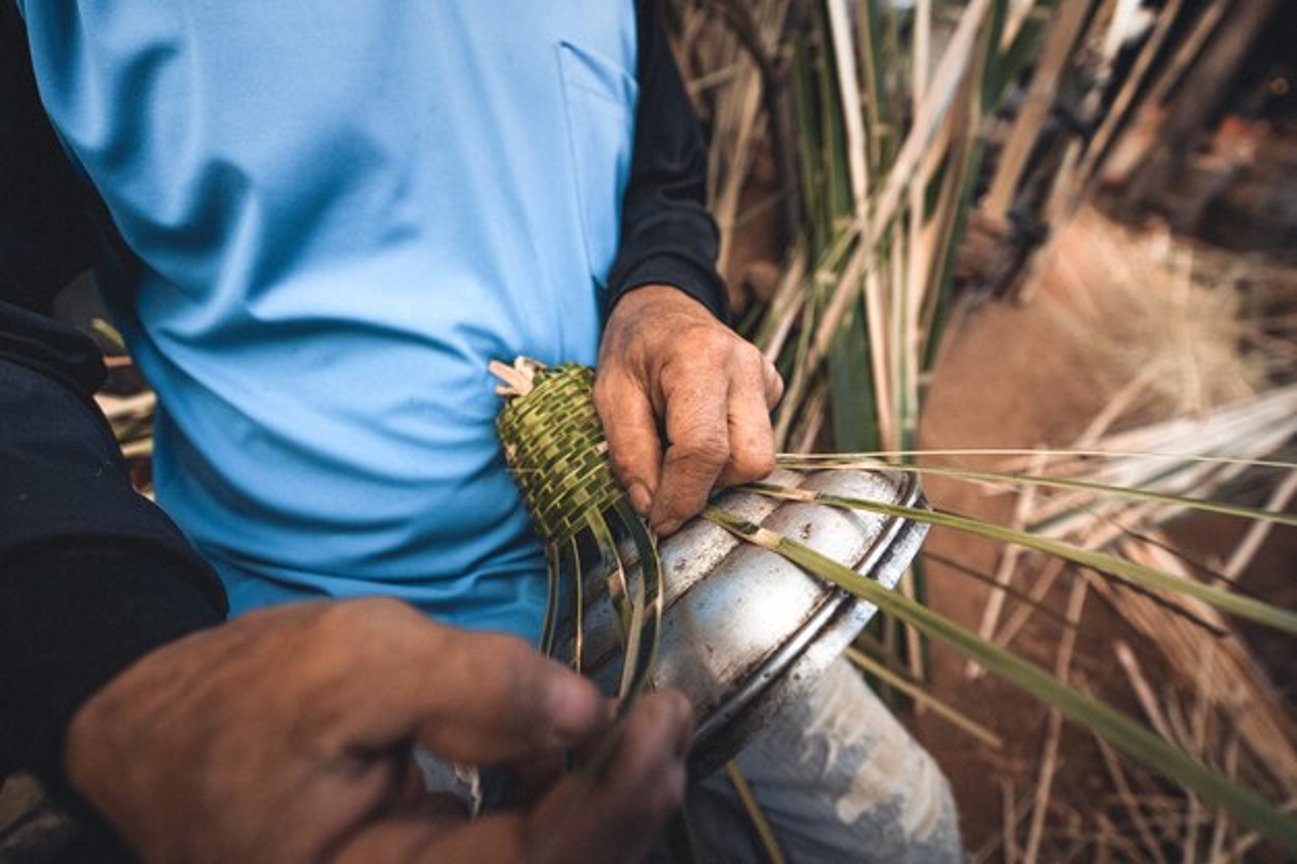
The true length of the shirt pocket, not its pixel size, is 5.6 inches.
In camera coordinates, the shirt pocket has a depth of 15.7 inches.
